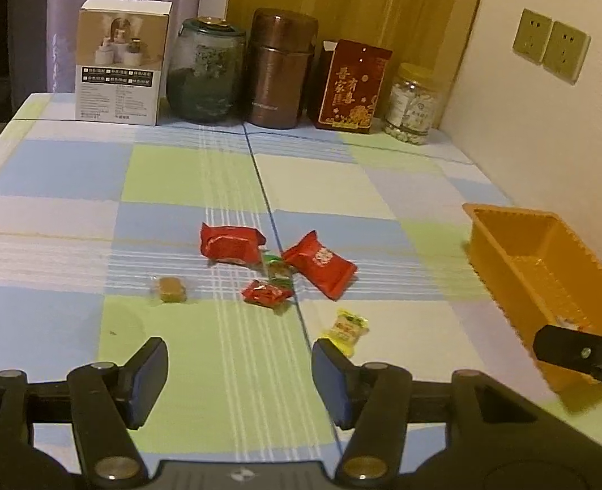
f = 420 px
Query: Quick one: depth of point <340, 105>? No need to be exact. Tell me briefly.
Result: Point <340, 105> sits 714 millimeters from the camera.
Query: Estimate depth: point <313, 428>. No need to be exact. Use a full sentence.
Result: In this image, the depth of point <313, 428> is roughly 295 millimeters.
Query: Estimate the distance that separates point <340, 105> and point <402, 314>. No need to be exact. Tell me briefly.
Result: The estimated distance from point <402, 314> to point <340, 105> is 432 millimeters.
Query: Is point <67, 26> or point <50, 192> the nearer one? Use a full sentence.
Result: In this photo, of point <67, 26> and point <50, 192>, the one closer to the camera is point <50, 192>.
Query: Does the gap between the lens and point <402, 314> exceed 200 millimeters?
Result: Yes.
